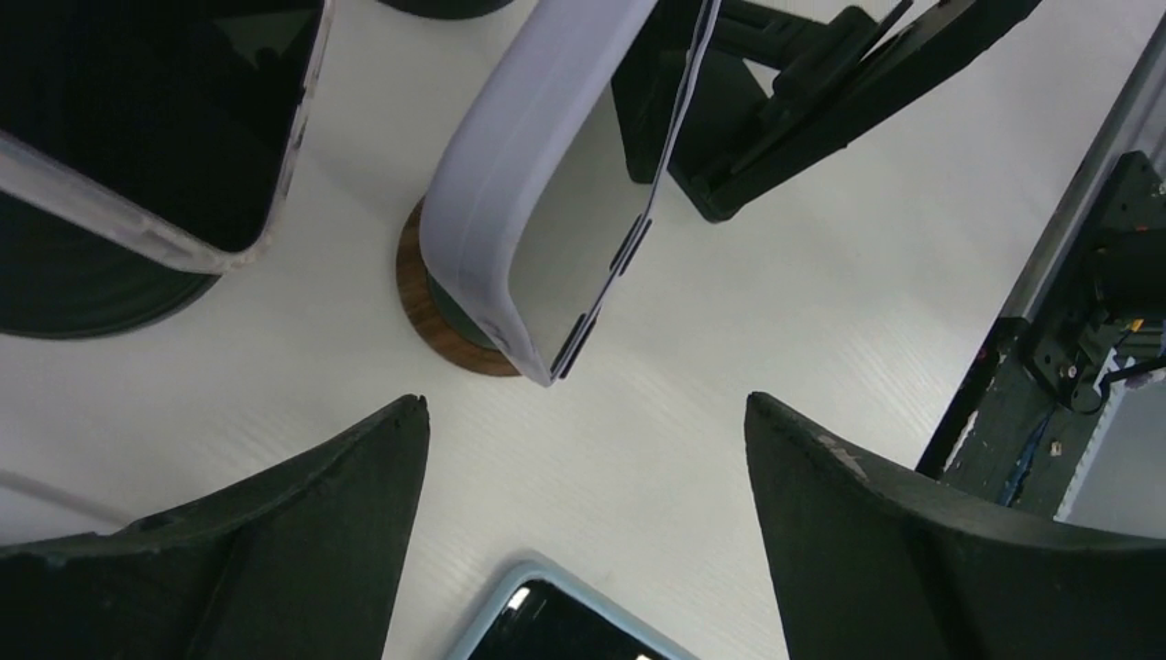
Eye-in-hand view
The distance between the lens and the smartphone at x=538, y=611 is 26cm.
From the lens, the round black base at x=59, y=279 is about 19cm away.
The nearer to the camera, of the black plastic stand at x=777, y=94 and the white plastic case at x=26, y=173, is the white plastic case.
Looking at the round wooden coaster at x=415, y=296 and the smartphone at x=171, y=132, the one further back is the round wooden coaster.
